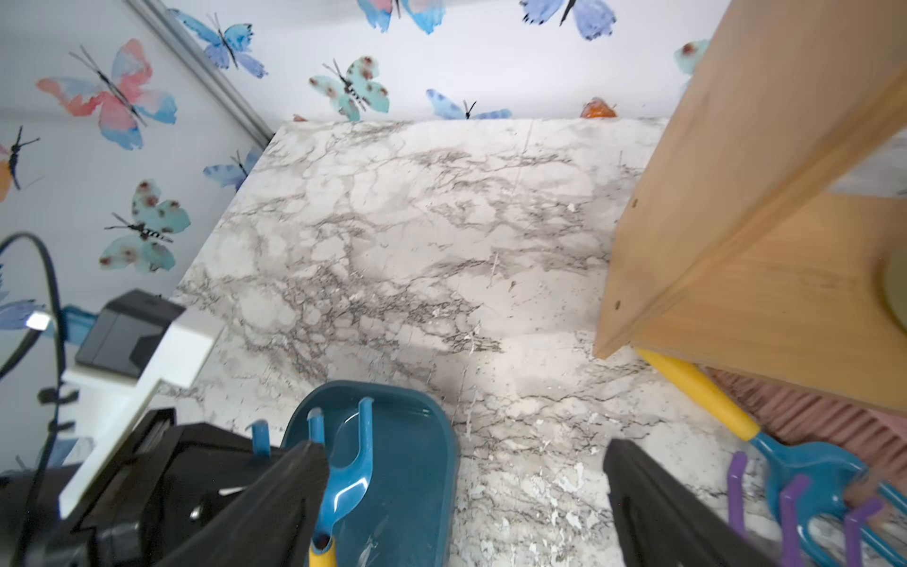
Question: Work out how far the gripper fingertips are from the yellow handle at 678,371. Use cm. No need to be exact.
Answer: 25 centimeters.

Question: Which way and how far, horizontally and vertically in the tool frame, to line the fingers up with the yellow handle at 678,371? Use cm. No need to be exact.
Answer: Right by 18 centimeters; down by 9 centimeters.

